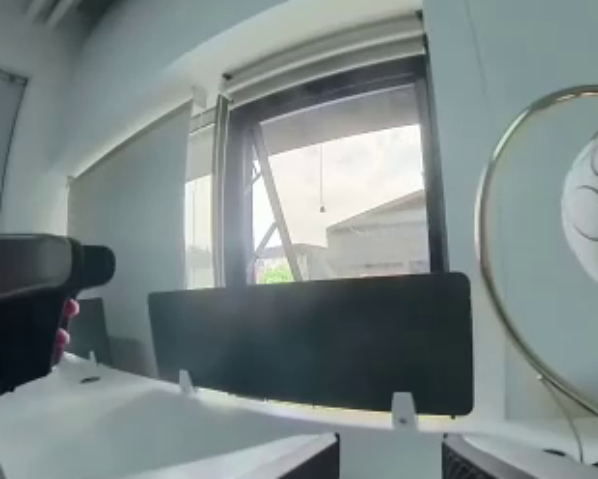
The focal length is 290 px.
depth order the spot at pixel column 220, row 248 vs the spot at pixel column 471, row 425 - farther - the spot at pixel column 220, row 248
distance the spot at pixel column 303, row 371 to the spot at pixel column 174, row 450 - 10.4 inches
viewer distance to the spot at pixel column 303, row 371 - 20.2 inches
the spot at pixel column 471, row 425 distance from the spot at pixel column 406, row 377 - 5.5 inches
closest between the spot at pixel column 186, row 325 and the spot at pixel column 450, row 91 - the spot at pixel column 450, row 91
